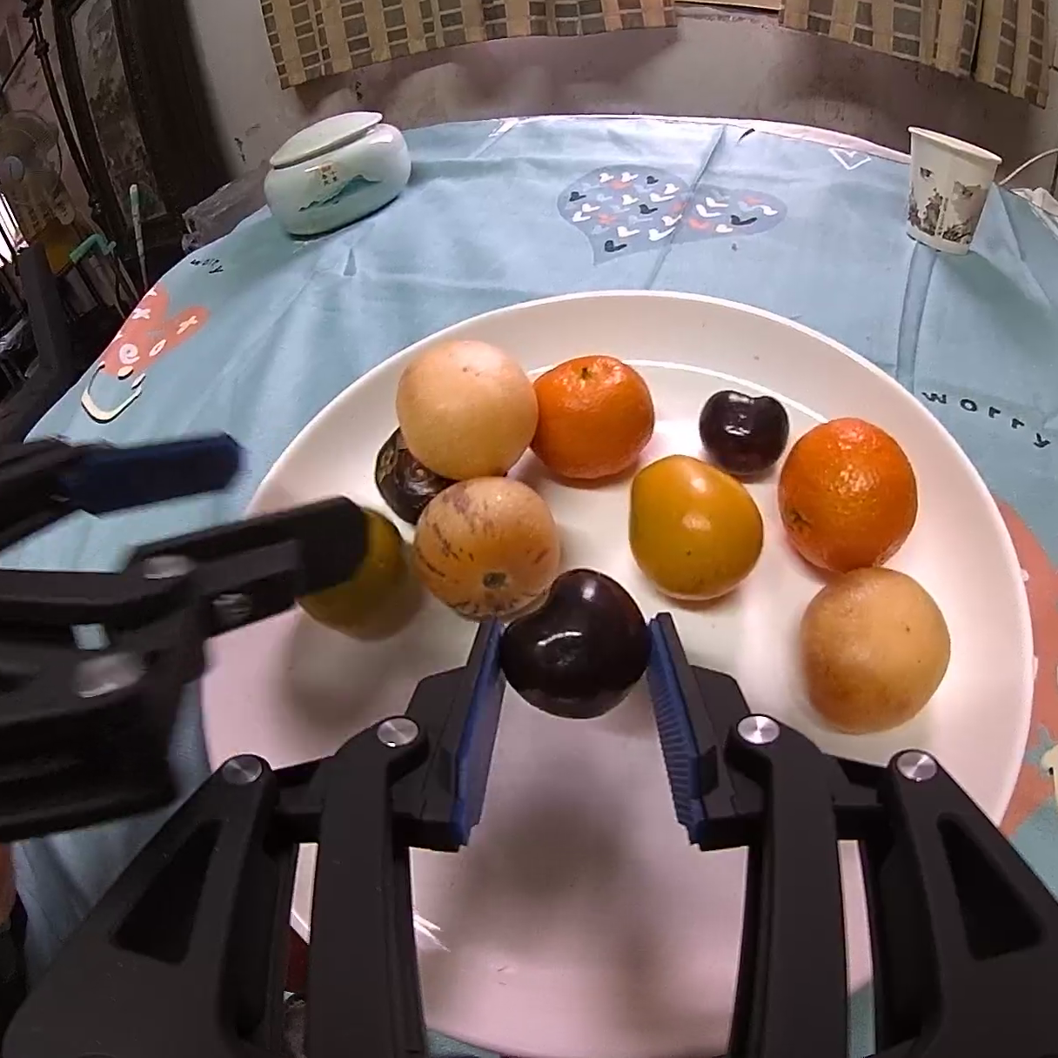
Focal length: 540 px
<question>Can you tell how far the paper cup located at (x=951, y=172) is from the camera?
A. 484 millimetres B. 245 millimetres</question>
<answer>B</answer>
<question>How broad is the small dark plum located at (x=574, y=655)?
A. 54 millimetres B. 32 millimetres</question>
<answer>B</answer>
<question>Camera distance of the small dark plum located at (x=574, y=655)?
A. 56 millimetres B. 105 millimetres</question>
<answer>B</answer>
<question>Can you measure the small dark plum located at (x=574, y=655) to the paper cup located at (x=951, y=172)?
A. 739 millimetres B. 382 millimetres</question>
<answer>B</answer>
